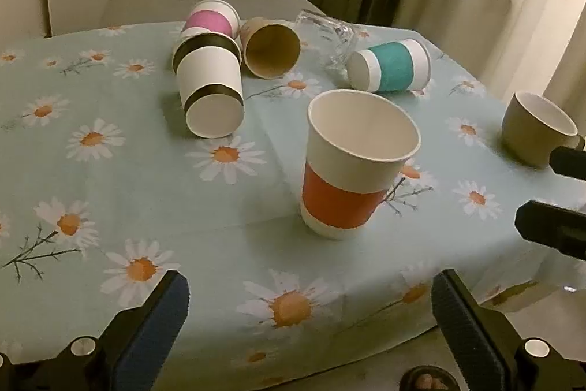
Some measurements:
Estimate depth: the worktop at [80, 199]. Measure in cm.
24.1 centimeters.
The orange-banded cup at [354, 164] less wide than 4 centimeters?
No.
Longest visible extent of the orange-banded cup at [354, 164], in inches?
3.9 inches.
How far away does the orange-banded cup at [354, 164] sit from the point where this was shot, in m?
0.202 meters.
